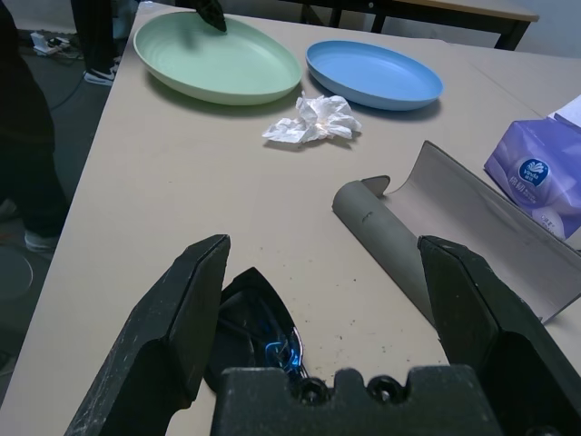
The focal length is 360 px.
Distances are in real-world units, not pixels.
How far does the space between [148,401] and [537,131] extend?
0.386 meters

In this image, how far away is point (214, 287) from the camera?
0.105 m

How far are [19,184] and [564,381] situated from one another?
105.5 centimetres

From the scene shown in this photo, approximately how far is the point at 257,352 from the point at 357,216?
0.123 metres

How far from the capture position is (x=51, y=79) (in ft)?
5.695

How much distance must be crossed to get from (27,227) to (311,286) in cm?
104.6

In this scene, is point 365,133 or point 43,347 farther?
point 365,133

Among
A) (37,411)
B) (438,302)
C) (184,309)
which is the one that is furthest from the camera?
(37,411)

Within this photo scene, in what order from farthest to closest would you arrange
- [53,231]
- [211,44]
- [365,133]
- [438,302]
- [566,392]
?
[53,231] → [211,44] → [365,133] → [438,302] → [566,392]

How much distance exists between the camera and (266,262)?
0.764 feet

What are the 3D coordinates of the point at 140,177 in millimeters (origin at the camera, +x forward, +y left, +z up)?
(268, 111, 30)

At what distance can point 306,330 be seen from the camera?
0.671 feet

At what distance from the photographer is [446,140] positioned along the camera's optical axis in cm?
41.1

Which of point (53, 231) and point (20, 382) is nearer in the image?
point (20, 382)

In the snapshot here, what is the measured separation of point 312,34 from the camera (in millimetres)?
604

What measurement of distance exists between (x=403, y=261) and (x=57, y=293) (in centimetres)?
20.5

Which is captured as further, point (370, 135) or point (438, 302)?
point (370, 135)

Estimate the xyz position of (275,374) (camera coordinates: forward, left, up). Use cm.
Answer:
(6.3, 0.2, -2.8)

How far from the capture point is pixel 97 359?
0.559 ft

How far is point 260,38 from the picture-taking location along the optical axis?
480 mm

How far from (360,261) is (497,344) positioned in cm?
17.3

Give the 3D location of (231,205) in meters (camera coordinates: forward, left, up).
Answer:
(0.265, 0.042, 0.008)

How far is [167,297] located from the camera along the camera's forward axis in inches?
3.36
